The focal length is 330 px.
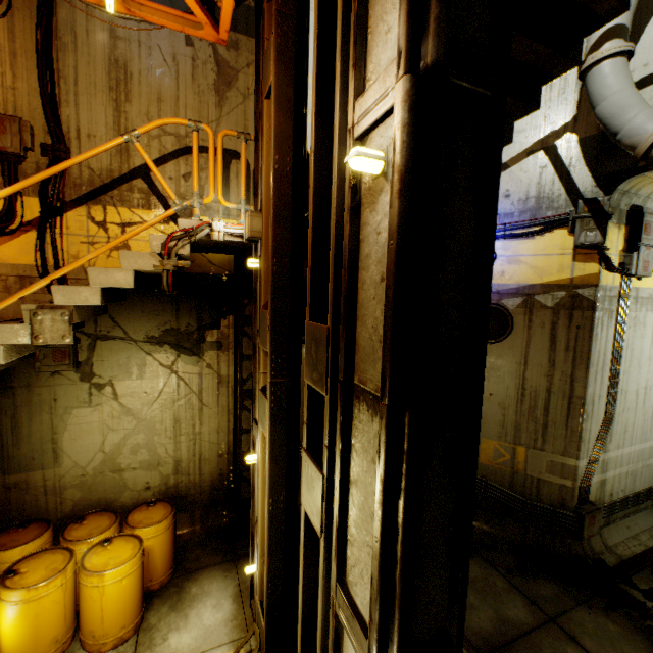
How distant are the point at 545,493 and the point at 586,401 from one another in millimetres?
2035

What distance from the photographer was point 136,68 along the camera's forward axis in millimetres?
5730

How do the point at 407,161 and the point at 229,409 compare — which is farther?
the point at 229,409

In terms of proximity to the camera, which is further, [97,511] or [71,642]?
[97,511]

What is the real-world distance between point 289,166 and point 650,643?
27.8ft

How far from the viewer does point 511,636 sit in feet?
16.1

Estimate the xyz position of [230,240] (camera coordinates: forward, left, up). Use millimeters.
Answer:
(4754, 1404, 1255)

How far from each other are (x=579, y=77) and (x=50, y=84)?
329 inches

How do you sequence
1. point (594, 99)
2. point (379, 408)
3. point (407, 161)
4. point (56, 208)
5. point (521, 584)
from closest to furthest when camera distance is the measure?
point (407, 161), point (379, 408), point (594, 99), point (56, 208), point (521, 584)

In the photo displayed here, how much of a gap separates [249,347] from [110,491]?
3.78 m

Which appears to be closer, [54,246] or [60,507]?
[54,246]

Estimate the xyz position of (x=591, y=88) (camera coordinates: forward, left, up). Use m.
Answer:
(4.91, -3.98, 3.59)

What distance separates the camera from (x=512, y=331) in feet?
21.8

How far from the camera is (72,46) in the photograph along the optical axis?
17.6 ft

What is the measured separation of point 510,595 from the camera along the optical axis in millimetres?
5605

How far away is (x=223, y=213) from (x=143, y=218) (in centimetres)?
144

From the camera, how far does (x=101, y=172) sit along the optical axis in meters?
5.69

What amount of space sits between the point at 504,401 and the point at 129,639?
24.5 ft

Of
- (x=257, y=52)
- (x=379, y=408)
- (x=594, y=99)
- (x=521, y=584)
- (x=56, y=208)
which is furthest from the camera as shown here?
(x=521, y=584)

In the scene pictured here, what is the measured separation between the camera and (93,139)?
5.60m

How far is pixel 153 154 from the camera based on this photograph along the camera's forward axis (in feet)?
19.6

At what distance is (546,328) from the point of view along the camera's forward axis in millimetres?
6332

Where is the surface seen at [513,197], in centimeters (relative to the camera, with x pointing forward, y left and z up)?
(648, -371, 256)
